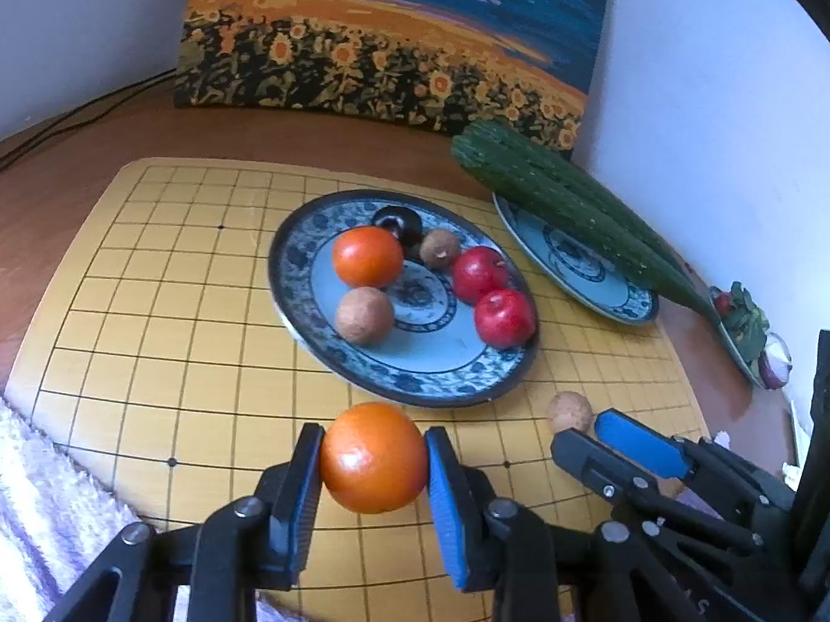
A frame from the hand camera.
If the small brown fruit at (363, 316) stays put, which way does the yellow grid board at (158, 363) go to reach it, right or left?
Right.

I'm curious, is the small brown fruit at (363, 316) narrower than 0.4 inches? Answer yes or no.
No.

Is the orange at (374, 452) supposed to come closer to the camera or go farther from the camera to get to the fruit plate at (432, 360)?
Farther.

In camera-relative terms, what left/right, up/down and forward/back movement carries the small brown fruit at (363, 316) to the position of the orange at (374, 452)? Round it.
0 inches to the right, then 2 inches down, then 2 inches back.

